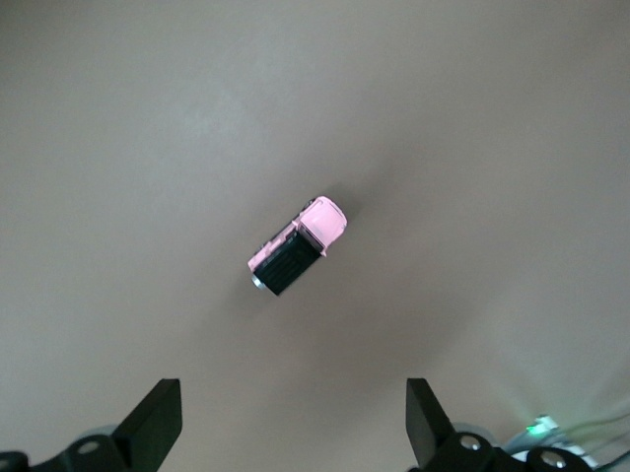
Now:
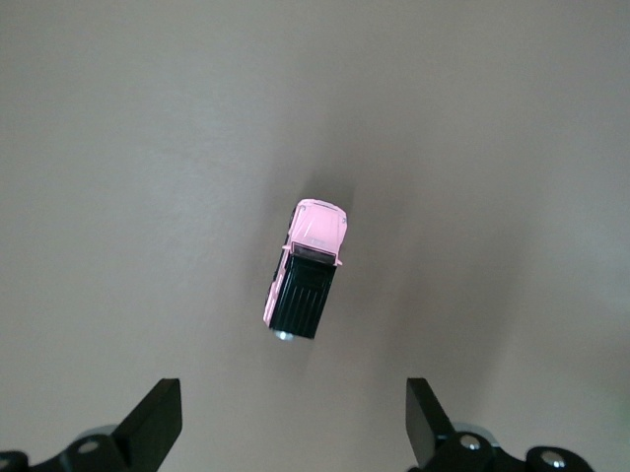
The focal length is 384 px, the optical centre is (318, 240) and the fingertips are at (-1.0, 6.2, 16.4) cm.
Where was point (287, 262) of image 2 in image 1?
[289, 234]
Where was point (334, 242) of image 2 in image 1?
[328, 238]
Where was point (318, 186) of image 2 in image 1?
[338, 192]
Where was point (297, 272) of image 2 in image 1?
[293, 244]
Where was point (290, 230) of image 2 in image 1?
[303, 212]
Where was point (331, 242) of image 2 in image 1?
[326, 237]
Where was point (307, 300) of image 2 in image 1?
[289, 267]
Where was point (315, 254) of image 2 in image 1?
[312, 239]
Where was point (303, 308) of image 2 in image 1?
[283, 271]
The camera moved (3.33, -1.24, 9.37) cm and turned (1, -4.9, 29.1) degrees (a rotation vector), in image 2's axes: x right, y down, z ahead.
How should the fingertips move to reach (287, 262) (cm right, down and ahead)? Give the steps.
Same point in image 1: (289, 234)
Lens distortion: small
Corrected for the turn = (289, 234) rotated by (-1, 4.9, -29.1) degrees = (323, 247)
Parallax in x = 323 − 287 = 36 px
Pixels from centre = 323 − 318 = 5 px
Depth = (focal length × move right − pixels from centre × move ahead) / parallax = (384 × 3.33 − 5 × 9.37) / 36 = (1278.72 − 46.85) / 36 = 1231.87 / 36 = 34.2 cm
Right of the camera = (x − centre x) × depth / focal length = (287 − 318) × 34.2 / 384 = -2.8 cm
Down from the camera = (y − centre y) × depth / focal length = (262 − 240) × 34.2 / 384 = 2.0 cm
From the fingertips = (right, down, depth) − fingertips = (-2.8, 2.0, 34.2) − (-1.0, 6.2, 16.4) = (-1.8, -4.2, 17.8) cm
Would the fingertips close on that exact spot? no
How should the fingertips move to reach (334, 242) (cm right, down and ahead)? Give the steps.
Same point in image 1: (328, 238)
Lens distortion: small
Corrected for the turn = (328, 238) rotated by (-1, 4.9, -29.1) degrees = (359, 232)
Parallax in x = 359 − 334 = 25 px
Pixels from centre = 359 − 318 = 41 px
Depth = (focal length × move right − pixels from centre × move ahead) / parallax = (384 × 3.33 − 41 × 9.37) / 25 = (1278.72 − 384.17) / 25 = 894.55 / 25 = 35.8 cm
Right of the camera = (x − centre x) × depth / focal length = (334 − 318) × 35.8 / 384 = 1.5 cm
Down from the camera = (y − centre y) × depth / focal length = (242 − 240) × 35.8 / 384 = 0.2 cm
From the fingertips = (right, down, depth) − fingertips = (1.5, 0.2, 35.8) − (-1.0, 6.2, 16.4) = (2.5, -6.0, 19.4) cm
Would the fingertips close on that exact spot? no
